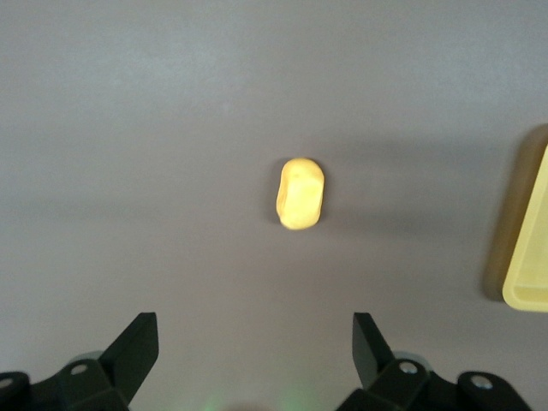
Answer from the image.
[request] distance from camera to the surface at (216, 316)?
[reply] Somewhere near 50.9 cm.
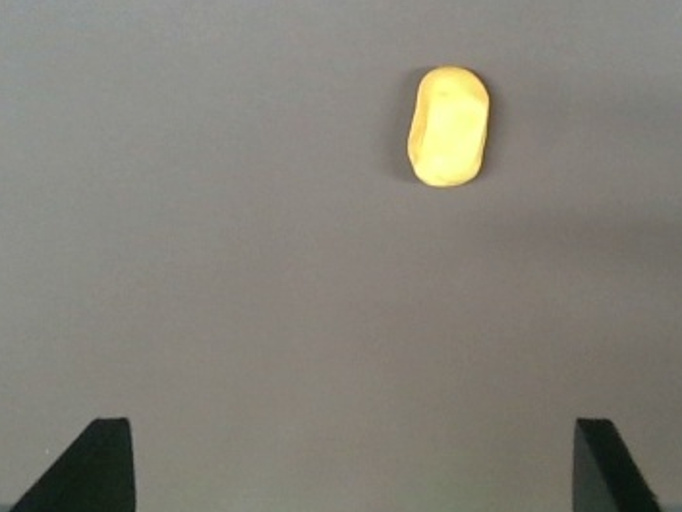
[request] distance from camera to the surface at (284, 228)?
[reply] Somewhere near 63.8 cm.
